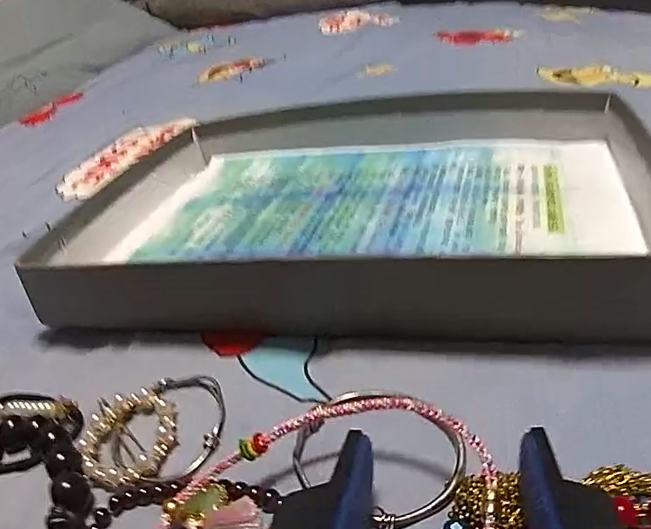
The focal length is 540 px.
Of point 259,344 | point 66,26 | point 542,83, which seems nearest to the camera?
point 259,344

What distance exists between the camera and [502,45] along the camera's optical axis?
603mm

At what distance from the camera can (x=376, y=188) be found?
0.294 metres

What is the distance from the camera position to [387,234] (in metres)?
0.249

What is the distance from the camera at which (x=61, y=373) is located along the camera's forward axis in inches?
8.48

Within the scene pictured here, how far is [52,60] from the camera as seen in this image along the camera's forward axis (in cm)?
88.9

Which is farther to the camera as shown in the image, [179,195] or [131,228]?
[179,195]

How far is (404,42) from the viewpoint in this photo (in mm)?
686

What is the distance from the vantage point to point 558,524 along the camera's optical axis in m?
0.077

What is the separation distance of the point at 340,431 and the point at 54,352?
159 millimetres

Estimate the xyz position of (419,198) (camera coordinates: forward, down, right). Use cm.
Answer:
(27.3, -3.4, 4.8)

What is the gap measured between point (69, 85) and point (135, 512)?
912 millimetres

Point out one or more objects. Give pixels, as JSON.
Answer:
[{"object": "pillow", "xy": [5, 51]}]

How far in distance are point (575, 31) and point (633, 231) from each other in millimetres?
595

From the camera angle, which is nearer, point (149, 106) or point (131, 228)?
point (131, 228)

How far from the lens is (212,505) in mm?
132

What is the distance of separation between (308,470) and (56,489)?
84mm

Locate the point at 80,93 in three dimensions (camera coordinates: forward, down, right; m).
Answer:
(0.786, -0.282, -0.413)
